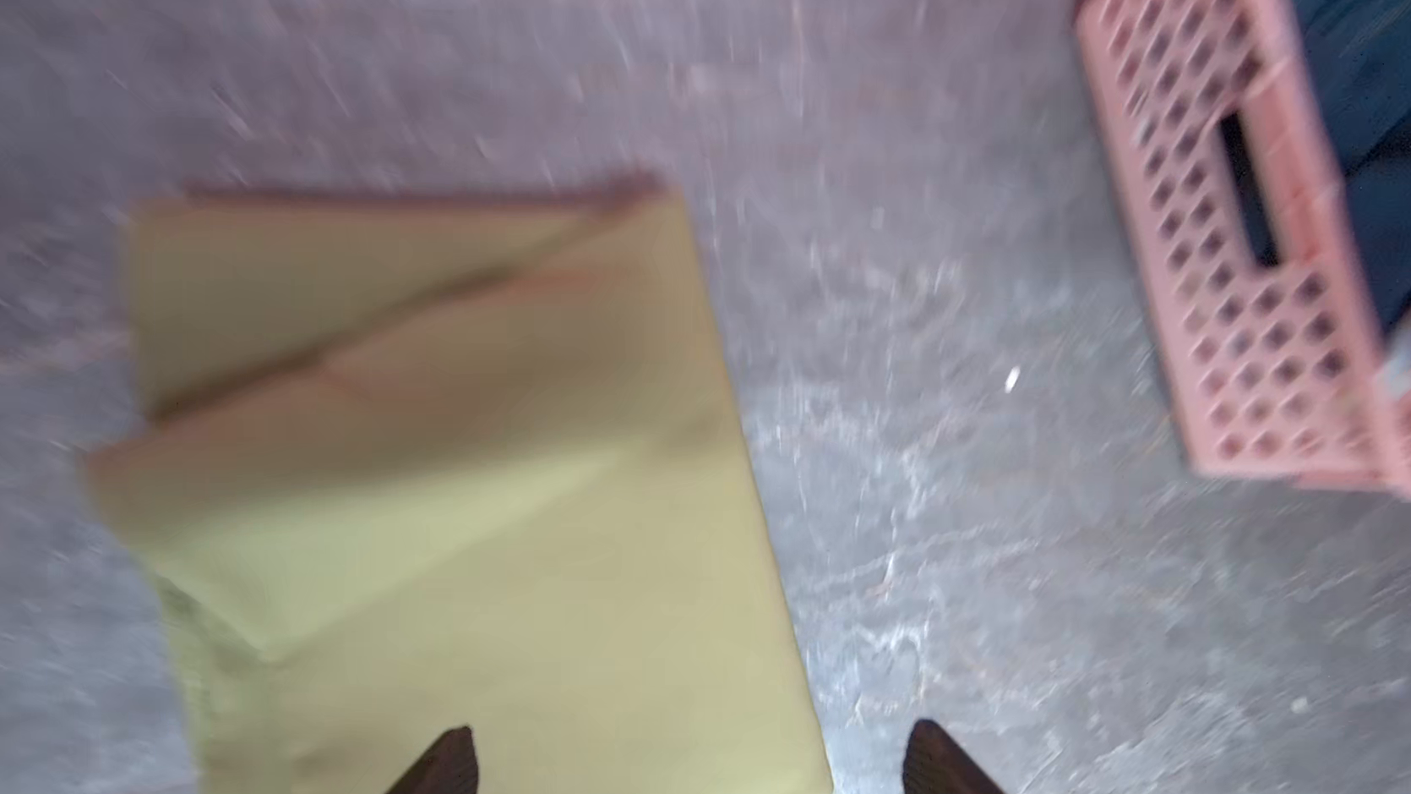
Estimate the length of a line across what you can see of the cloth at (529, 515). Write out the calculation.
Actual size ≈ 19.8 cm
Edge pixels: (163, 610), (747, 460)
Apparent size = √((747 - 163)² + (610 - 460)²) = 603 px
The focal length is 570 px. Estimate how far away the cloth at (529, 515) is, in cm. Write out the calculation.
Distance from the camera = focal length × actual size / apparent size = 570 × 19.8 / 603 = 18.7 cm
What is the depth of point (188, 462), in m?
0.165
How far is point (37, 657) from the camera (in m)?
0.183
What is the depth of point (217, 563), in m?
0.169
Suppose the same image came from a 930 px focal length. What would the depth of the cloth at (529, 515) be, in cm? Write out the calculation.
Distance from the camera = focal length × actual size / apparent size = 930 × 19.8 / 603 = 30.5 cm
